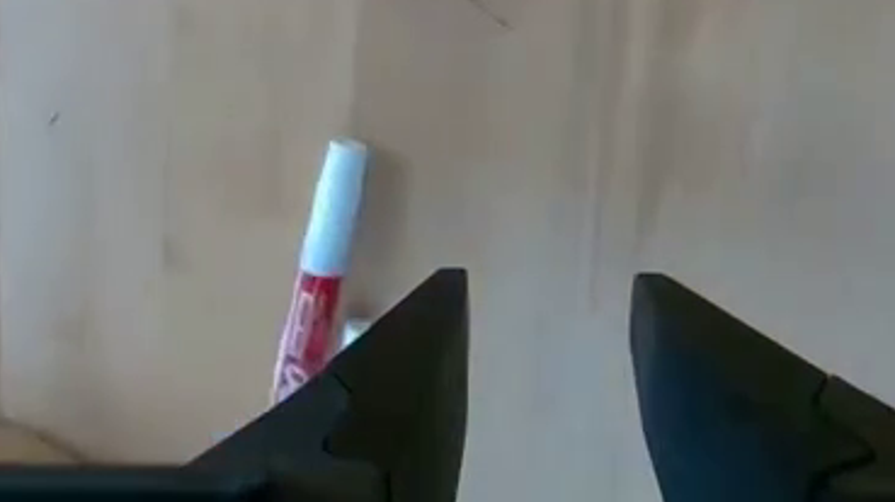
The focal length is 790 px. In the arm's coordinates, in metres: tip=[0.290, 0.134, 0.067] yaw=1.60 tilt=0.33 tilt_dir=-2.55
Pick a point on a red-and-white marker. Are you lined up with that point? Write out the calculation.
Red-and-white marker: pixel (318, 258)
Spot straight below the gripper: (592, 245)
Error right in the image ≈ -0.059 m
Error up in the image ≈ -0.002 m
Image right, in the arm's axes = (cos(yaw), sin(yaw)) = (cos(1.60), sin(1.60)) = (-0.029, 1.000)
Image up, in the arm's axes = (-sin(yaw), cos(yaw)) = (-1.000, -0.029)
Move = error right × image right + error up × image up = -0.059 × (-0.029, 1.000) + (-0.002) × (-1.000, -0.029) = (0.004, -0.059) m
Target = tip + move = (0.290, 0.134) + (0.004, -0.059) = (0.294, 0.075) m
Distance to move = √(0.004² + (-0.059)²) = 0.059 m
Lined up (within 0.02 m)? 0.059 ≥ 0.02, so no
